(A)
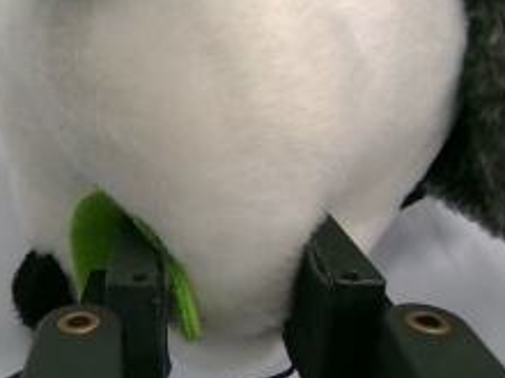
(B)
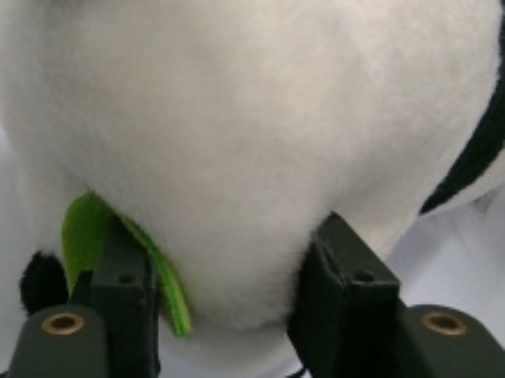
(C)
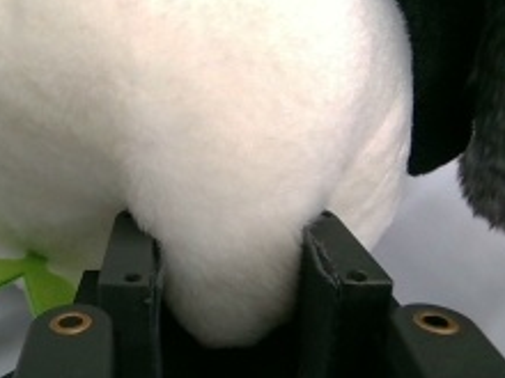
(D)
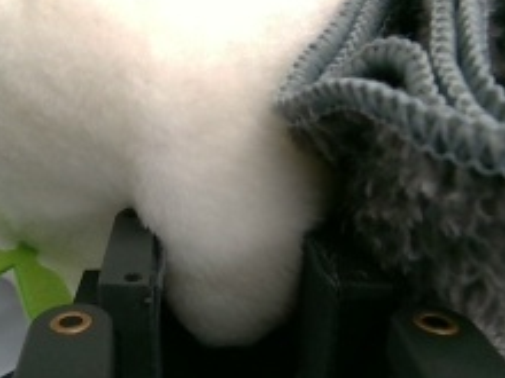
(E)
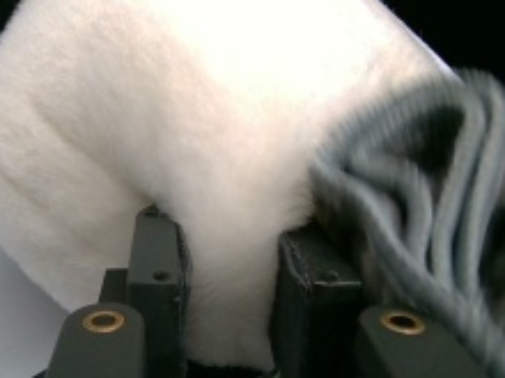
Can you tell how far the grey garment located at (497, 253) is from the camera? about 9.0cm
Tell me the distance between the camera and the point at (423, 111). about 9.7cm
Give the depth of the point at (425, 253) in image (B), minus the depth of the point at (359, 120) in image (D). 18.4cm
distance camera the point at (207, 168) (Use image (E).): about 9.0cm
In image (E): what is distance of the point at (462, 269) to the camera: about 8.7cm
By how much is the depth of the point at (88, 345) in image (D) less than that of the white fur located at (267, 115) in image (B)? 2.8cm
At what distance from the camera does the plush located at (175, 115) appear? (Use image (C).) about 8.3cm
